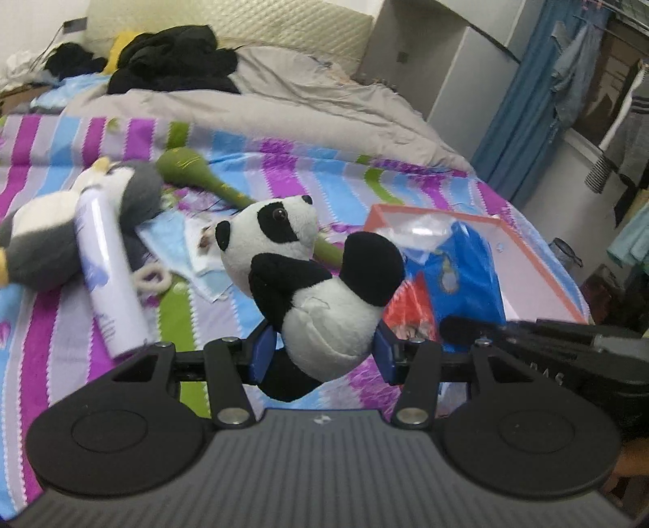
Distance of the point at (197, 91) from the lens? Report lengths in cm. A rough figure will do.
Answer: 78 cm
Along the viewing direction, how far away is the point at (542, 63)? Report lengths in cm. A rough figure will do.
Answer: 161 cm
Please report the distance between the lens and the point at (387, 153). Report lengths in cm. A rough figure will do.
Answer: 84 cm
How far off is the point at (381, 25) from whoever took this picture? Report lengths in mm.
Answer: 1708 mm
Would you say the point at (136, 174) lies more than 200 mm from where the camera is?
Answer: yes
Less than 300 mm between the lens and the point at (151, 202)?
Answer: no
